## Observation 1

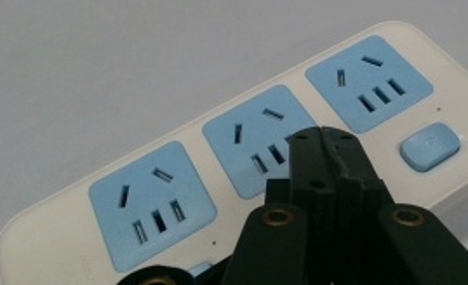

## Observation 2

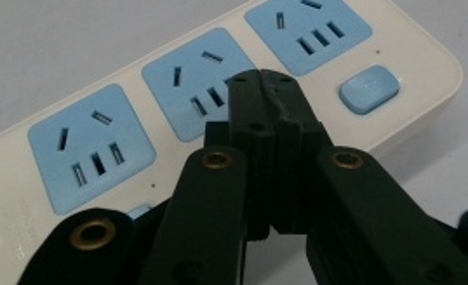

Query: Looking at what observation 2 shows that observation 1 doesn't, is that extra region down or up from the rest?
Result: Down.
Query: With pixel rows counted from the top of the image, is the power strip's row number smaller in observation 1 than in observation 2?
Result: No.
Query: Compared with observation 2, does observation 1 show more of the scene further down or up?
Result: Up.
